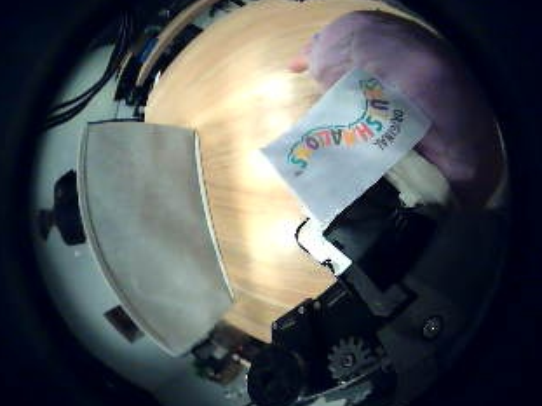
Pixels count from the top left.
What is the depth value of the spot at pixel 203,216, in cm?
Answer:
17.4 centimetres
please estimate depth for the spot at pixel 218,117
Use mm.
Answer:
140 millimetres
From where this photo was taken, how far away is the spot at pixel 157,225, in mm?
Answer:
117 millimetres
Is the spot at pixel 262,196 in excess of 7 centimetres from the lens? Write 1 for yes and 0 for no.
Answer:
1
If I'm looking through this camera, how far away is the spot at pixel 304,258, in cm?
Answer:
13.0 centimetres
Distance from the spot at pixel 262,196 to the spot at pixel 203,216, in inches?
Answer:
3.9 inches
